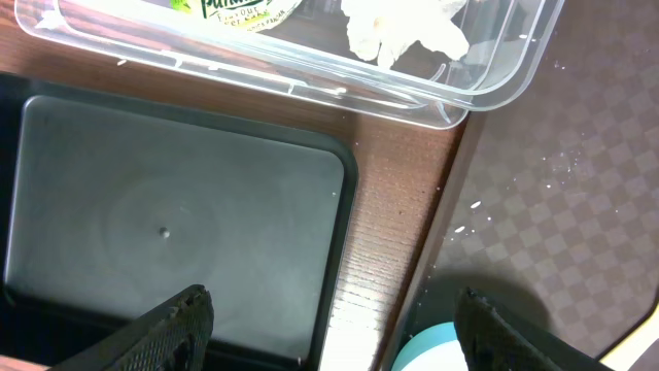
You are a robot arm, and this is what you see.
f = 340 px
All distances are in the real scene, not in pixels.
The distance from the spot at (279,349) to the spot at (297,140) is 15.7 cm.
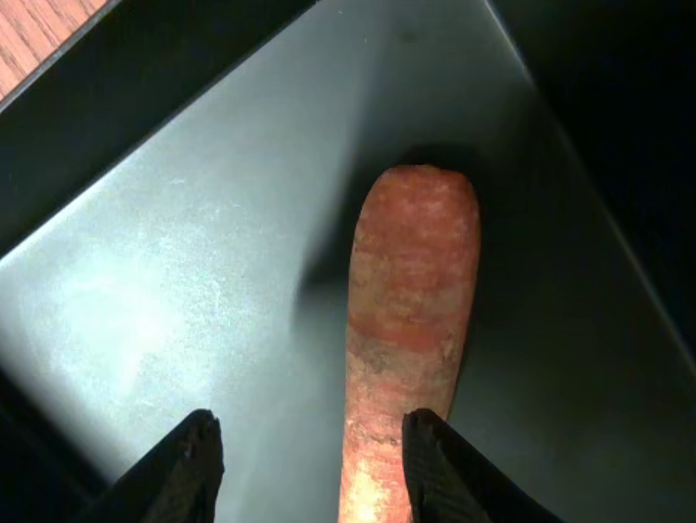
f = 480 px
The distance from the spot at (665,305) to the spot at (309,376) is 9.1 cm.
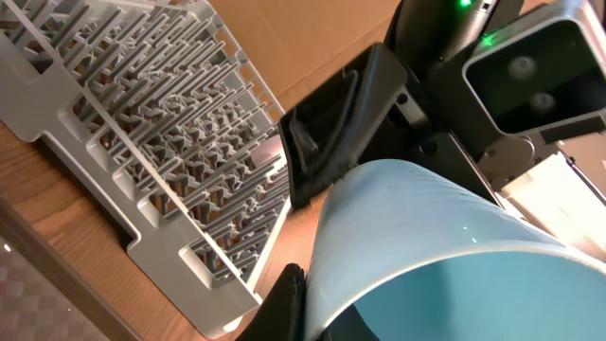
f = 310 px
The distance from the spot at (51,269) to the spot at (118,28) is 37.4 cm.
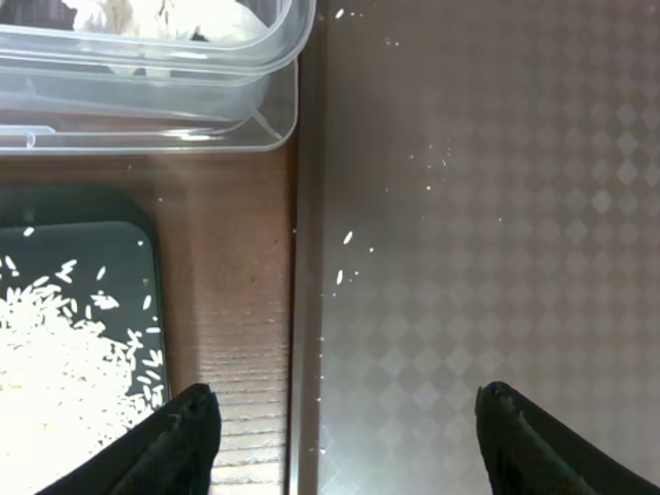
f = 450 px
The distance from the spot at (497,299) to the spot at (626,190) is 10.6 cm.
